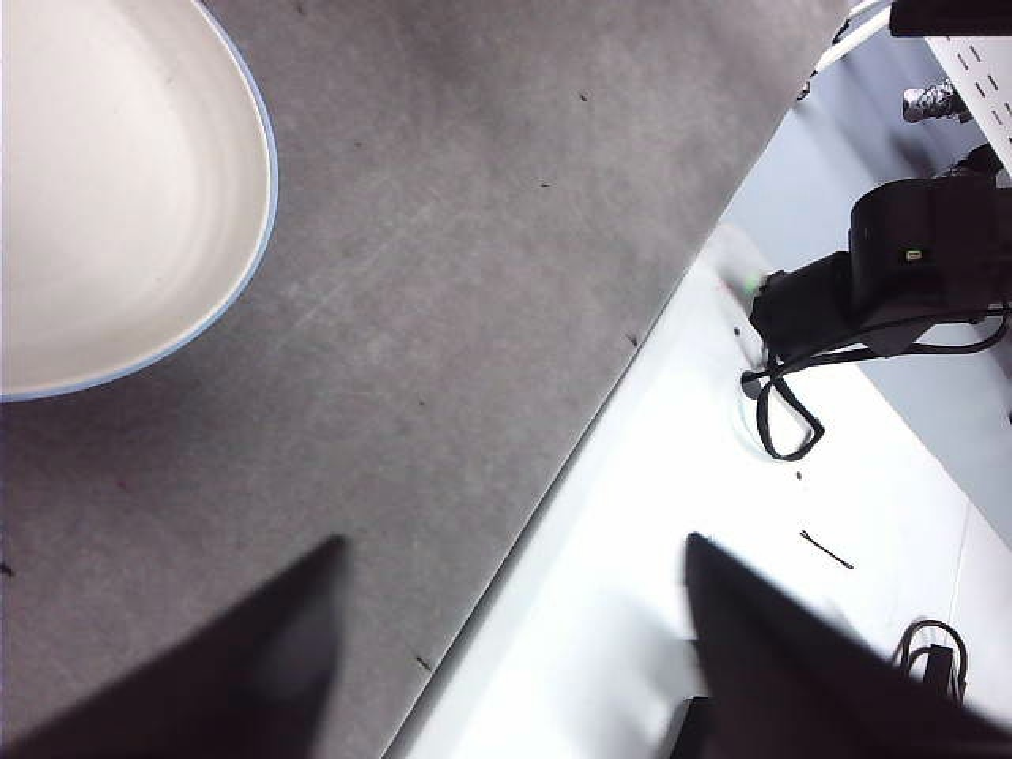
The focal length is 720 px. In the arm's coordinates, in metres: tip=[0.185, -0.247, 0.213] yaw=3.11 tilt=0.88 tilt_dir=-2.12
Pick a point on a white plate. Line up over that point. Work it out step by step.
White plate: pixel (143, 165)
Where the gripper would land: (263, 619)
Error right in the image ≈ -0.072 m
Error up in the image ≈ 0.165 m
Image right, in the arm's axes = (cos(yaw), sin(yaw)) = (cos(3.11), sin(3.11)) = (-1.000, 0.032)
Image up, in the arm's axes = (-sin(yaw), cos(yaw)) = (-0.032, -1.000)
Move = error right · image right + error up · image up = -0.072 · (-1.000, 0.032) + 0.165 · (-0.032, -1.000) = (0.067, -0.167) m
Goal = tip + move = (0.185, -0.247) + (0.067, -0.167) = (0.252, -0.414) m
Length of the move = √(0.067² + (-0.167)²) = 0.180 m
Lined up already (within 0.02 m)? 0.180 ≥ 0.02, so no
